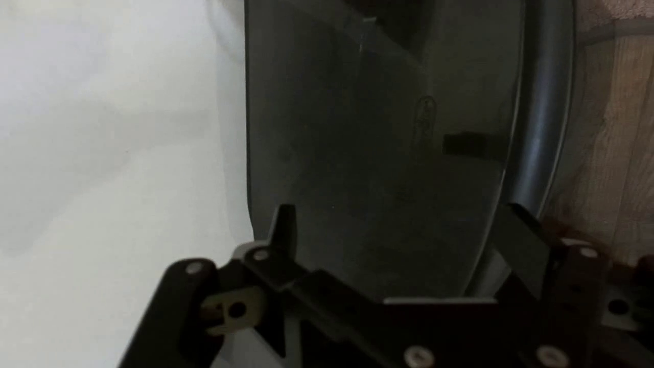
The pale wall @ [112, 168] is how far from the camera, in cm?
roughly 39.7 centimetres

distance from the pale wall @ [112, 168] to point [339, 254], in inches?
roughly 10.2 inches

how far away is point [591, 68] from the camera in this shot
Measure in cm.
roughly 62.7 centimetres

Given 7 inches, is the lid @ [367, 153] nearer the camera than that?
no

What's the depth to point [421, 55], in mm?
roughly 239 millimetres

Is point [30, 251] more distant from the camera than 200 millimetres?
yes

